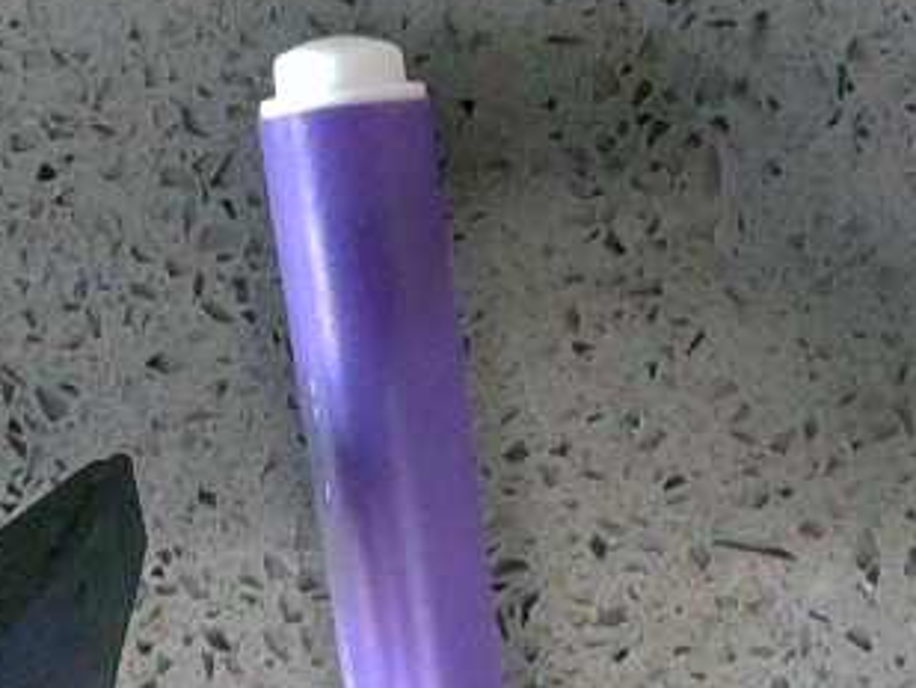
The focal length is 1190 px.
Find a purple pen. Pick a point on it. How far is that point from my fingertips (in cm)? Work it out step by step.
Where the fingertips would meet: pixel (604, 509), depth ≈ 10.2 cm
Purple pen: pixel (354, 170), depth ≈ 10.1 cm
Forward = object depth - fingertip depth = 10.1 - 10.2 = -0.1 cm
Right of the fingertips ≈ -2.1 cm
Down from the fingertips ≈ -2.9 cm
Distance = √(forward² + right² + down²) = √((-0.1)² + (-2.1)² + (-2.9)²) = 3.6 cm
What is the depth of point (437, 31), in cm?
11.3
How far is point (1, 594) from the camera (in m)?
0.079
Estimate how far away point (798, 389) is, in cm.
11.8
